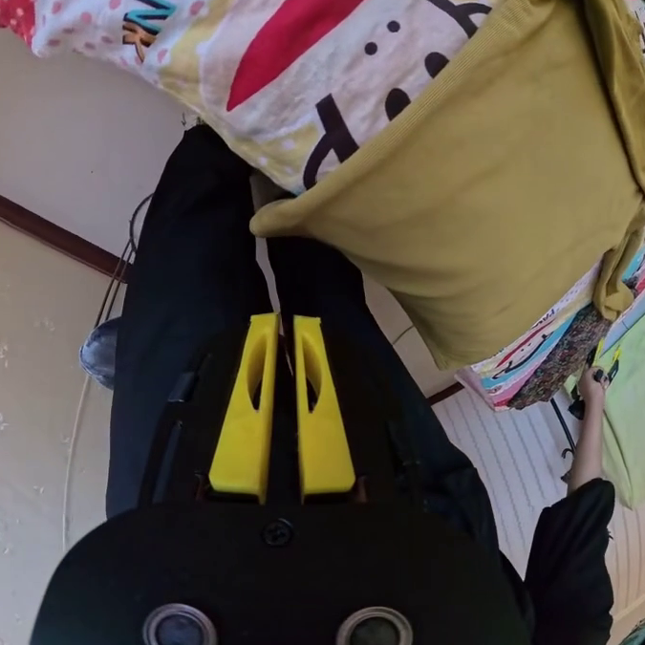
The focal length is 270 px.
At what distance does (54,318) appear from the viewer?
24.97 inches

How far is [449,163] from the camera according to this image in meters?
0.18

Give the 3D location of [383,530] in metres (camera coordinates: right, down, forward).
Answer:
(0.014, 0.045, 0.048)

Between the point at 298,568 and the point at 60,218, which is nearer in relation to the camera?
the point at 298,568

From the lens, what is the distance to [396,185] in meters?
0.19

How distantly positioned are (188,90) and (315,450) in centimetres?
22.1

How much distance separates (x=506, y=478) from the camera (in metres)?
1.86

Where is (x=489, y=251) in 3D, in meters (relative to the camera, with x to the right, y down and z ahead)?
(0.185, -0.076, 0.263)

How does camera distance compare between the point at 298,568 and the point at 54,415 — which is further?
the point at 54,415

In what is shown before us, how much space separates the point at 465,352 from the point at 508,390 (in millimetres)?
590

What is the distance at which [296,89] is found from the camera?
0.433ft

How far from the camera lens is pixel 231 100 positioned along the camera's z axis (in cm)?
13.7

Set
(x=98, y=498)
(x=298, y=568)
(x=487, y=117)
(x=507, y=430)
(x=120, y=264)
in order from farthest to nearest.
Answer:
(x=507, y=430), (x=120, y=264), (x=98, y=498), (x=487, y=117), (x=298, y=568)

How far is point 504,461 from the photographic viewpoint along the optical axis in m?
1.95

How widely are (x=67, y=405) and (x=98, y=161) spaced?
85.8cm

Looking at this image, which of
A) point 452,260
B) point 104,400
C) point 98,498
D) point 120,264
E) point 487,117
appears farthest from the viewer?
point 120,264

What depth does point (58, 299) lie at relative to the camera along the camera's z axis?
67.7 centimetres

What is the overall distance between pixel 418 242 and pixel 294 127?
5.83 inches

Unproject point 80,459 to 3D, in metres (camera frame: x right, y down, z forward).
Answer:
(-0.663, 0.388, 0.498)

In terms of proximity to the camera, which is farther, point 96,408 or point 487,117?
point 96,408

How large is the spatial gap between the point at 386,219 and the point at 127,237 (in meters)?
1.16

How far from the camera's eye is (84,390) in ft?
2.03

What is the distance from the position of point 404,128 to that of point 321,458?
194mm
